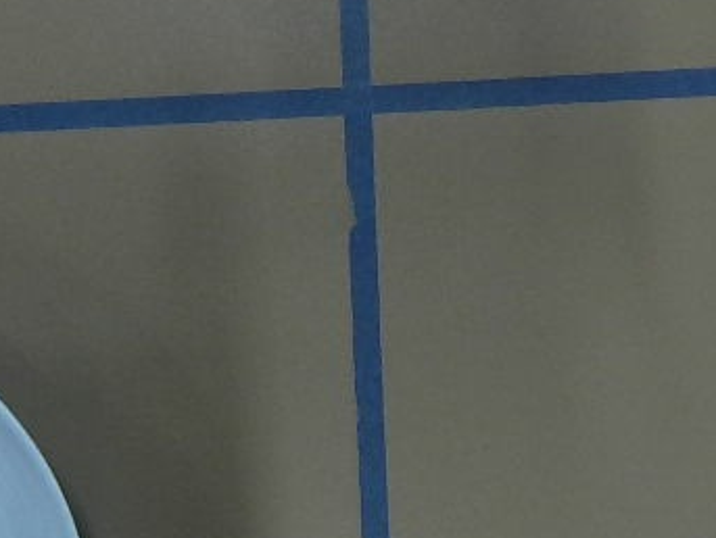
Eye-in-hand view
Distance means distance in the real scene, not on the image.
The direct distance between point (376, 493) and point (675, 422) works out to 10.9 cm.
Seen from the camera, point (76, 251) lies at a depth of 34.8 cm.
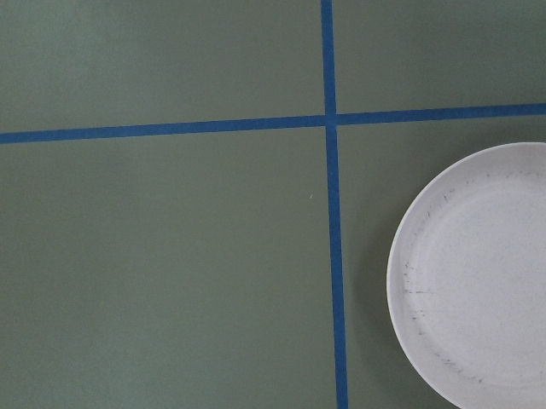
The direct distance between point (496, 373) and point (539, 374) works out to 3.7 cm.
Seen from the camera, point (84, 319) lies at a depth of 36.7 cm.
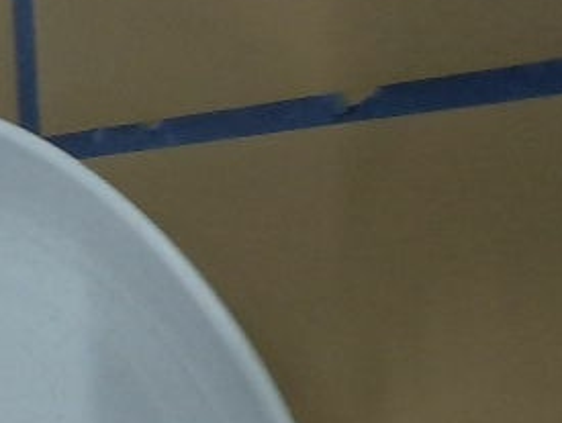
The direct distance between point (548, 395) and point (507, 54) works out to 9.7 cm.
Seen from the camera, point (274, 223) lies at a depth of 30.1 cm.
